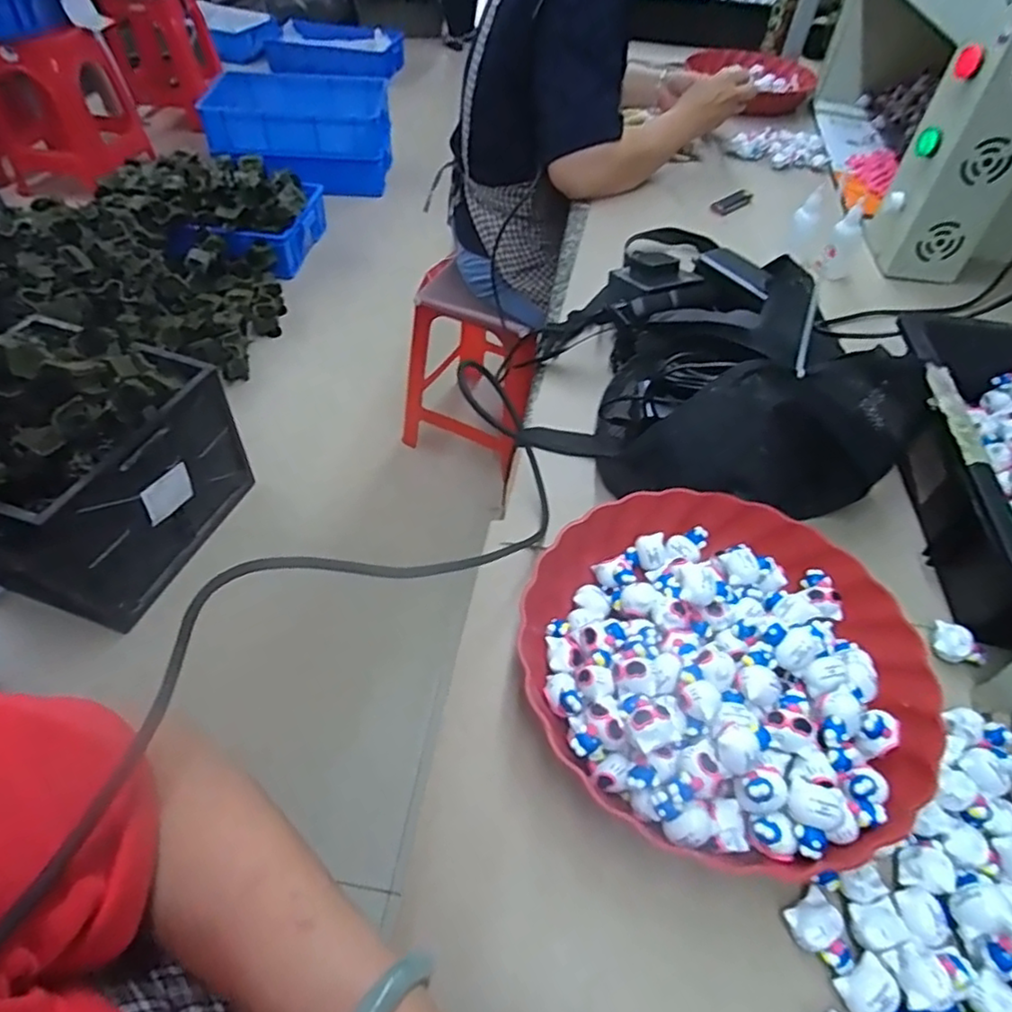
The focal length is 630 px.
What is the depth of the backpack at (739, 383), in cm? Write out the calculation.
Opposite edges: (602, 396), (927, 393)
Real size ≈ 29.2 cm
Size in pixels = √((927 − 602)² + (396 − 393)²) = 325 px
Depth = focal length × real size / size in pixels = 630 × 29.2 / 325 = 56.6 cm
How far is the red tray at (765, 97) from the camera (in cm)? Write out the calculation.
Opposite edges: (684, 64), (812, 93)
Real size ≈ 25.2 cm
Size in pixels = √((812 − 684)² + (93 − 64)²) = 131 px
Depth = focal length × real size / size in pixels = 630 × 25.2 / 131 = 121.2 cm
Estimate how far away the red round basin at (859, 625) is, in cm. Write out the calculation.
Opposite edges: (524, 684), (940, 684)
Real size ≈ 25.4 cm
Size in pixels = 940 − 524 = 416 px
Depth = focal length × real size / size in pixels = 630 × 25.4 / 416 = 38.5 cm
